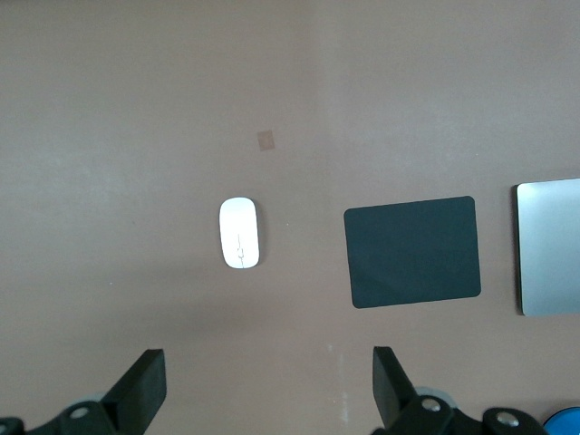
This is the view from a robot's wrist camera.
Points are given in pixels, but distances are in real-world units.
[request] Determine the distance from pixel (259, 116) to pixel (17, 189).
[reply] 16.4 in
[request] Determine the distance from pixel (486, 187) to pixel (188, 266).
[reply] 19.4 in
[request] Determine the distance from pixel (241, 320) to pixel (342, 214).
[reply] 9.4 in
